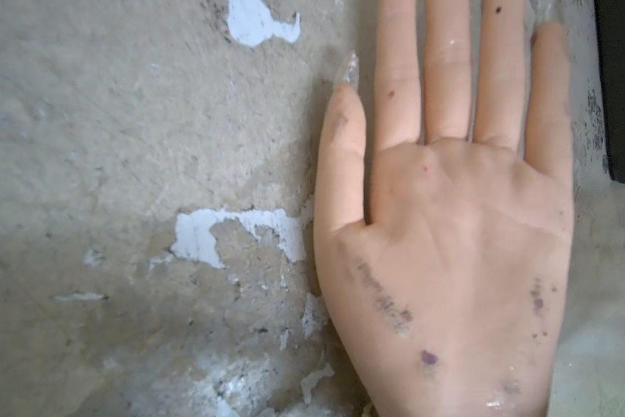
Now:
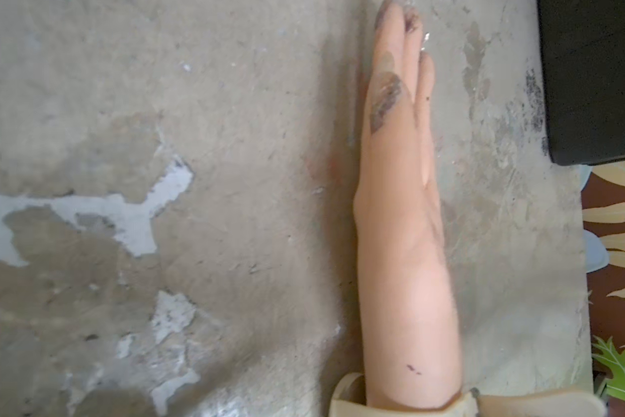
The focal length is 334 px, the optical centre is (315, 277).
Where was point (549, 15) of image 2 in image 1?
[610, 36]
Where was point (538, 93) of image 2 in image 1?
[598, 112]
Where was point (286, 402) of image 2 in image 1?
hidden
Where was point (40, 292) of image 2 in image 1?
[230, 291]
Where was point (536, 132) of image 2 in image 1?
[597, 150]
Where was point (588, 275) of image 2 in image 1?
out of view
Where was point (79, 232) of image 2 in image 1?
[256, 241]
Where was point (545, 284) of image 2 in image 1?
[608, 302]
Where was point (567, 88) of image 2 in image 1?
out of view
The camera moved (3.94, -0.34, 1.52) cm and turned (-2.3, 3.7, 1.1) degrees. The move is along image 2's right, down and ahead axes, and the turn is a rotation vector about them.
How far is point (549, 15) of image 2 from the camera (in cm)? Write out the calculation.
Match in image 1: (610, 36)
Lens distortion: small, but non-square pixels can throw off triangulation
Estimated depth ≈ 33.7 cm
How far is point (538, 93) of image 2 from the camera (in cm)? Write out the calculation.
Match in image 1: (598, 112)
Lens distortion: small, but non-square pixels can throw off triangulation
Estimated depth ≈ 34.6 cm
